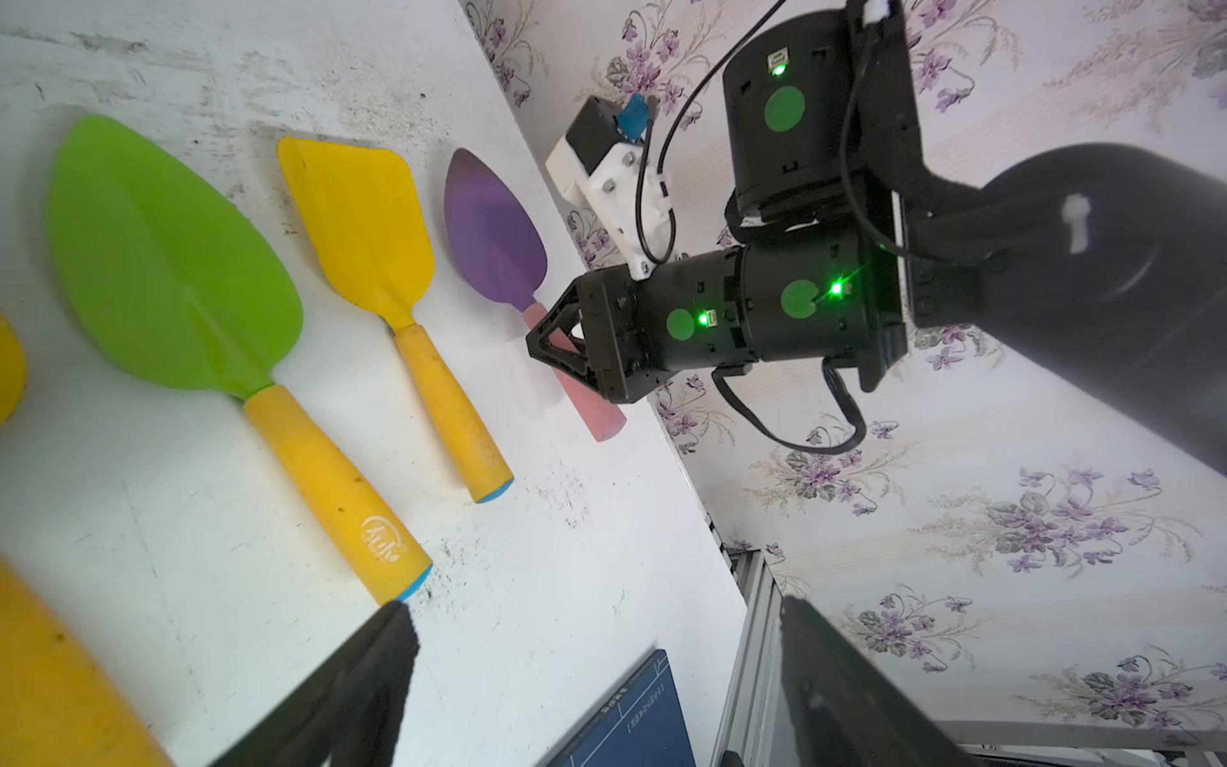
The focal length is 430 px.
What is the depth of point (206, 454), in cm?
17.5
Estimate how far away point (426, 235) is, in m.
0.277
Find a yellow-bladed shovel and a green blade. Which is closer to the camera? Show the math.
Yellow-bladed shovel: at (351, 187), depth ~ 24.4 cm
Green blade: at (172, 275), depth ~ 17.8 cm
Depths: 17.8 < 24.4
Closer: green blade
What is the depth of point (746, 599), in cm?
50.3
